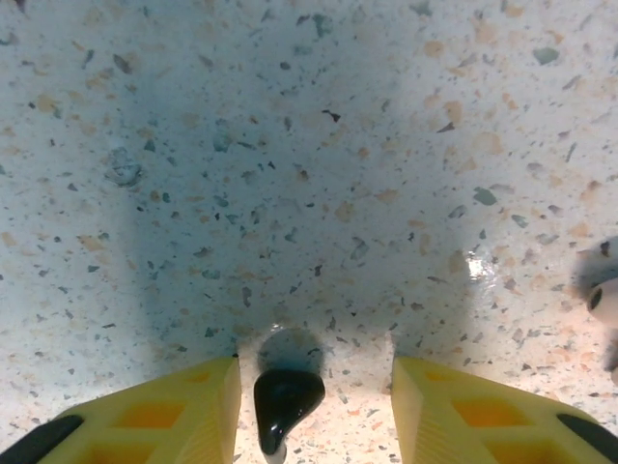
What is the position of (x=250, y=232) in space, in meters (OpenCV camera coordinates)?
(-0.013, -0.001, 0.079)

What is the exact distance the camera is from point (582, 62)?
0.066m

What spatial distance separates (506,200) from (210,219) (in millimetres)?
60

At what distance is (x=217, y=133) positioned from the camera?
0.072 meters

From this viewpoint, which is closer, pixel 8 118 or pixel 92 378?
pixel 8 118

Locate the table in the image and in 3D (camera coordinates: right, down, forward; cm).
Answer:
[291, 145], at (-0.4, -1.7, 7.3)

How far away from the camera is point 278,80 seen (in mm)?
68

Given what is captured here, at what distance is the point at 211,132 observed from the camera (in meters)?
0.072

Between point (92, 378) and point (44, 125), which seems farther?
point (92, 378)

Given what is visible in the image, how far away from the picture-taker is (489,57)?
2.60 inches

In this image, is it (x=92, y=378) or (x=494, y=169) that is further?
(x=92, y=378)

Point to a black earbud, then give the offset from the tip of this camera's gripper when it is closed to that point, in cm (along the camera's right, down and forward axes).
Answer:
(284, 399), offset (-0.7, 0.2, -0.8)

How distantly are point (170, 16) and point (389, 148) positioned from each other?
4.5 centimetres

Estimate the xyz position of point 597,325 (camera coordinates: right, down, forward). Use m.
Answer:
(0.066, 0.020, 0.086)

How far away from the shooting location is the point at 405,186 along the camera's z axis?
75 mm

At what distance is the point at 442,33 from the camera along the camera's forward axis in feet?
0.213

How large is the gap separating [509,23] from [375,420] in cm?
9.2

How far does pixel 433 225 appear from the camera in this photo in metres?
0.078

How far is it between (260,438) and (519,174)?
79 millimetres
